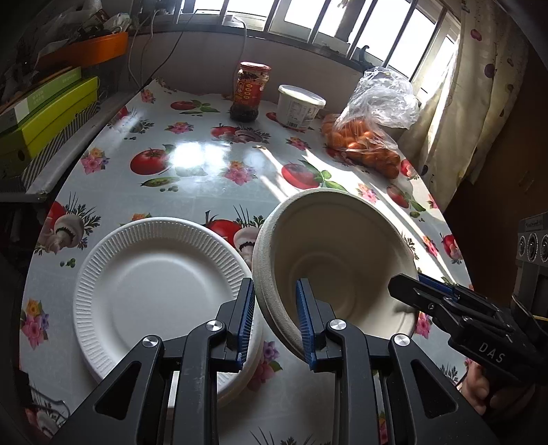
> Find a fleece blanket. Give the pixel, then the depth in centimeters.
This photo doesn't show any fleece blanket.
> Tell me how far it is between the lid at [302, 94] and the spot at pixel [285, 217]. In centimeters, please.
Around 43 centimetres.
